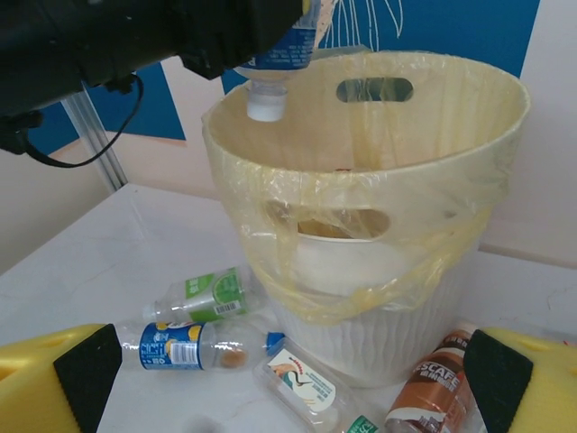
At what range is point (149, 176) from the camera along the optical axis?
83.4 cm

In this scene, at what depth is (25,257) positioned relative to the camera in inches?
29.02

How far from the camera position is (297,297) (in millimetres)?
271

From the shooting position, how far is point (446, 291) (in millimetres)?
309

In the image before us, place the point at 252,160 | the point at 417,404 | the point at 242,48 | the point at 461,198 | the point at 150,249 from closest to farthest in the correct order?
the point at 242,48 → the point at 461,198 → the point at 417,404 → the point at 252,160 → the point at 150,249

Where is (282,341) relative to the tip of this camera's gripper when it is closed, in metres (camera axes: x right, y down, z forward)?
(-0.006, 0.109, 0.311)

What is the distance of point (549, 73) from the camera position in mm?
375

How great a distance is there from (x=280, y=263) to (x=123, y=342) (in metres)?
0.28

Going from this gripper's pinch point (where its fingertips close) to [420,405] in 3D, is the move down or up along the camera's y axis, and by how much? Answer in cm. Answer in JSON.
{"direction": "down", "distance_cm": 13.9}

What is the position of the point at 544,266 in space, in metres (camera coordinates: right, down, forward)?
(0.366, 0.071, 0.497)

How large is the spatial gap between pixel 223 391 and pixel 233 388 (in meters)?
0.01

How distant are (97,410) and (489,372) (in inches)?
3.77

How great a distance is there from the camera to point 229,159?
248 mm

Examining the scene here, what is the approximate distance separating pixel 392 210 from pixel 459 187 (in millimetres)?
44

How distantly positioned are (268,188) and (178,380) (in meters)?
0.33

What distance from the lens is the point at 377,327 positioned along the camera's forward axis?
313mm

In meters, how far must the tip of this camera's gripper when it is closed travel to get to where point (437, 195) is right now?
0.16

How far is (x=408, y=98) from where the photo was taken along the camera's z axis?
0.40 metres

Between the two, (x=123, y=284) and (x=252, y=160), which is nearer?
(x=252, y=160)

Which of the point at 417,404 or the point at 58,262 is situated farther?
the point at 58,262

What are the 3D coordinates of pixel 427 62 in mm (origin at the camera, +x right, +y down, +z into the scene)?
(148, -162, 370)

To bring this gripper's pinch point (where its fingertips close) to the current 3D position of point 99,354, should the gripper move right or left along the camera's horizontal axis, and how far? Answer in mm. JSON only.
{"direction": "left", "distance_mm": 47}

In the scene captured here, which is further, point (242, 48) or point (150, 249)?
point (150, 249)

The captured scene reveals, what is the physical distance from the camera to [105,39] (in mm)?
172

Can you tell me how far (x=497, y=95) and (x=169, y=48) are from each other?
0.893 feet

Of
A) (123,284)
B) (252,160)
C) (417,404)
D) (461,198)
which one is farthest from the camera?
(123,284)

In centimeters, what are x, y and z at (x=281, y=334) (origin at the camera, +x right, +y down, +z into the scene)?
(-0.6, 14.2, 42.7)
